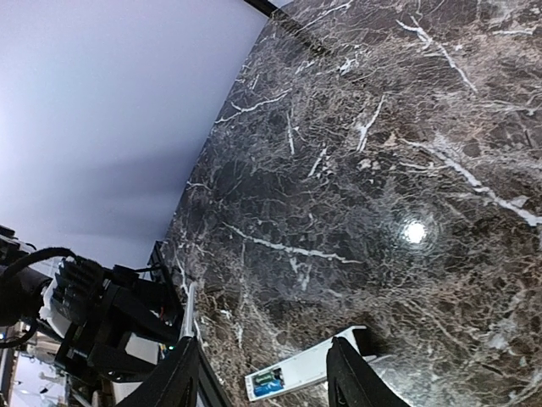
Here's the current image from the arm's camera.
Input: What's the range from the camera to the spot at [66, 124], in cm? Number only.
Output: 55.9
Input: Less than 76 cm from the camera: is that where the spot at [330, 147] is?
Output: yes
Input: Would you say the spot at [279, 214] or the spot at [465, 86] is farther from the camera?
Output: spot at [279, 214]
